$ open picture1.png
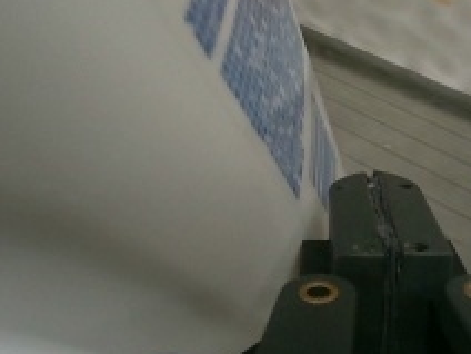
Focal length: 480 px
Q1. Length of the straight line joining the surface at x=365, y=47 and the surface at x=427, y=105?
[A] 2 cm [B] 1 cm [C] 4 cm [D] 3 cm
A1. C

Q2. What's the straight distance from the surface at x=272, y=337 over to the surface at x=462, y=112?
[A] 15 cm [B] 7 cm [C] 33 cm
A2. A

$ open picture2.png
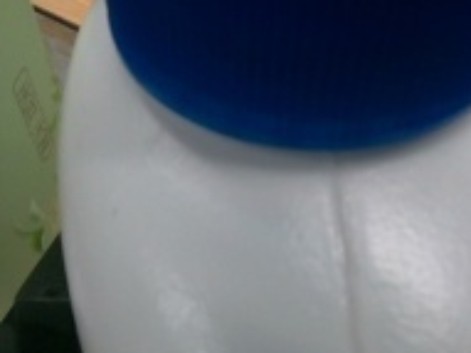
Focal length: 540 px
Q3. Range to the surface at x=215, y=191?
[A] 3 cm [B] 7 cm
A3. B

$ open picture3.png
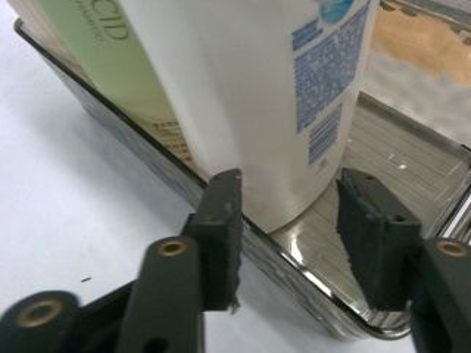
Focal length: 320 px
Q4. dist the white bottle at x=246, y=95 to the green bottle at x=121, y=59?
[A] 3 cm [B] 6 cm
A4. B

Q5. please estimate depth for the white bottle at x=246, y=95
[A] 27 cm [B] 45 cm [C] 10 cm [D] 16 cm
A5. C

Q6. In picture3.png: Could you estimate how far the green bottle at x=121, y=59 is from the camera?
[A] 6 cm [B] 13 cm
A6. B

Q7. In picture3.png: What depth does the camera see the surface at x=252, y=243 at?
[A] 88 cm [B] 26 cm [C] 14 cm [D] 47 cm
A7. C

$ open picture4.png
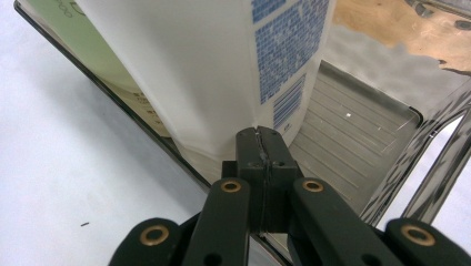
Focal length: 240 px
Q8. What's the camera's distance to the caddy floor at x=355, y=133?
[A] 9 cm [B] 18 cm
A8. B

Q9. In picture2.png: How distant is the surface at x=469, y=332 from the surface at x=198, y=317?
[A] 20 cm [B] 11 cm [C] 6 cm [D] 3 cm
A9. D

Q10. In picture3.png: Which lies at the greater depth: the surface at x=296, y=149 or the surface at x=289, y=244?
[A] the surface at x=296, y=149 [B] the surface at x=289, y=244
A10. B

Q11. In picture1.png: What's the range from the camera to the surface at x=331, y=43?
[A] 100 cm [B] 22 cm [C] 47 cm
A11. B

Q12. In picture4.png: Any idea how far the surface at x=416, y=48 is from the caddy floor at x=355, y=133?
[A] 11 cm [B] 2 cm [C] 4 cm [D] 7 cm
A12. D

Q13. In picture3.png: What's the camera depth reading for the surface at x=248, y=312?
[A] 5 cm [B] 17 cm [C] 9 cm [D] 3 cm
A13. B

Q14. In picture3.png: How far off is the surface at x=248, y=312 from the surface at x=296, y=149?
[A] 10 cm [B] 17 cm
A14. A

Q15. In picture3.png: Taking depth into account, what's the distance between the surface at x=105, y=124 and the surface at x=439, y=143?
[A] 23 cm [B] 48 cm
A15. A

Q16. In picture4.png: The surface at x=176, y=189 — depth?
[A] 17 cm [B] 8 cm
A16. A

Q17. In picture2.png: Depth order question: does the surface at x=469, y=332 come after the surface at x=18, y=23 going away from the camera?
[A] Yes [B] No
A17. B

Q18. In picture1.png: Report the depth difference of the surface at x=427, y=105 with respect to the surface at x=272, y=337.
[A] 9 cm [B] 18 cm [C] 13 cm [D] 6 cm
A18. C

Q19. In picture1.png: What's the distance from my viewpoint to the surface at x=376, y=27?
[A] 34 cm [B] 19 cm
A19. B

